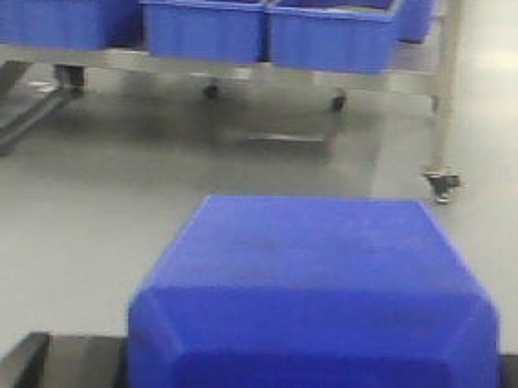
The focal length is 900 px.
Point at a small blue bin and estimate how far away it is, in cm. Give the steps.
Position in the image: (200, 17)
Endpoints: (144, 16), (265, 22)
Size in pixels = sqrt((265 - 144)**2 + (22 - 16)**2) = 121 px
True size ~ 32.7 cm
Depth = focal length * true size / size in pixels = 900 * 32.7 / 121 = 243.2 cm
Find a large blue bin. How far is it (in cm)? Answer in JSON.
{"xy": [313, 337], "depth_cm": 9.3}
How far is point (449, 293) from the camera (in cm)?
10.1
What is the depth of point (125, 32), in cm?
254.7
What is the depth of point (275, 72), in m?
2.44
